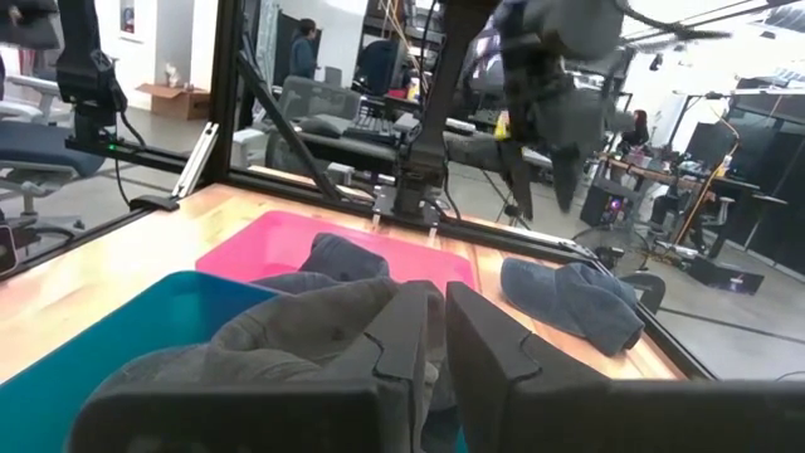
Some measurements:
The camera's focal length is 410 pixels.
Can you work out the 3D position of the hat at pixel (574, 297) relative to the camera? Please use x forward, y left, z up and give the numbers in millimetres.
529, -224, -90

